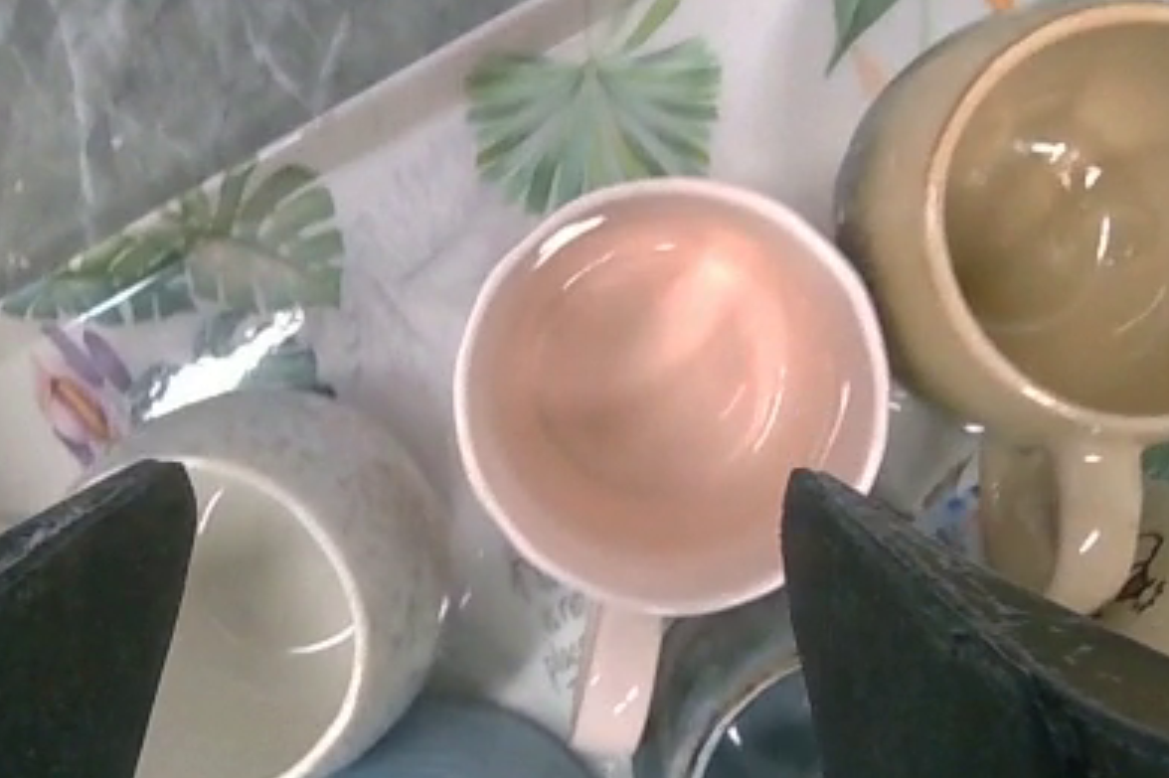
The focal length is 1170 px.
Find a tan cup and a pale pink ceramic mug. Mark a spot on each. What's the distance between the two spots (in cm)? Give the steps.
Tan cup: pixel (1098, 195), depth ≈ 30.0 cm
Pale pink ceramic mug: pixel (672, 350), depth ≈ 32.1 cm
Offset across the image ≈ 11.5 cm
Depth offset = 32.1 − 30.0 = 2.1 cm
Straight-line distance = √(offset across the image² + depth offset²) = √(11.5² + 2.1²) = 11.7 cm
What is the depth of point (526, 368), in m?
0.300
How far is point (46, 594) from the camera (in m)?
0.107
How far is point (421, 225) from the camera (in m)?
0.328
